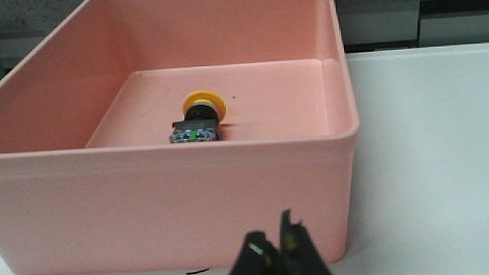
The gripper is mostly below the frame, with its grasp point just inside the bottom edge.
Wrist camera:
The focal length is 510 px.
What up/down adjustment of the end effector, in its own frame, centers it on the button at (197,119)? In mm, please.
70 mm down.
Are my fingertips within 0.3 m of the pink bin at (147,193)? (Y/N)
Y.
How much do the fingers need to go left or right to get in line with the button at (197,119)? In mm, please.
64 mm left.
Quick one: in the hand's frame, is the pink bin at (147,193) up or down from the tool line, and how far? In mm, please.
63 mm down.
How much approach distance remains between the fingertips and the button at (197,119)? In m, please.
Roughly 0.301 m.
